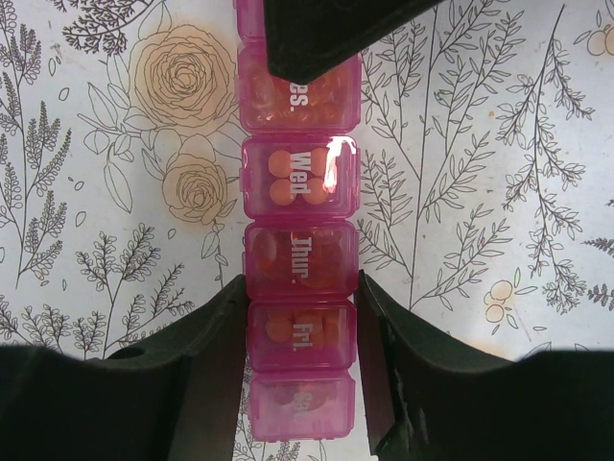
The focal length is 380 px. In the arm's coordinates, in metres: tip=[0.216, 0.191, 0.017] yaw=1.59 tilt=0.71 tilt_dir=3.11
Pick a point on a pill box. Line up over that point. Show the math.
Pill box: at (299, 250)
Where the gripper would land: (303, 283)
Gap right in the picture ≈ -0.002 m
Gap up in the picture ≈ 0.017 m
Picture right, in the arm's axes = (cos(yaw), sin(yaw)) = (cos(1.59), sin(1.59)) = (-0.019, 1.000)
Picture up, in the arm's axes = (-sin(yaw), cos(yaw)) = (-1.000, -0.019)
Move = gap right × picture right + gap up × picture up = -0.002 × (-0.019, 1.000) + 0.017 × (-1.000, -0.019) = (-0.017, -0.002) m
New position = tip + move = (0.216, 0.191) + (-0.017, -0.002) = (0.199, 0.189) m
Distance to move = √((-0.017)² + (-0.002)²) = 0.017 m
Already lined up (within 0.02 m)? 0.017 < 0.02, so yes
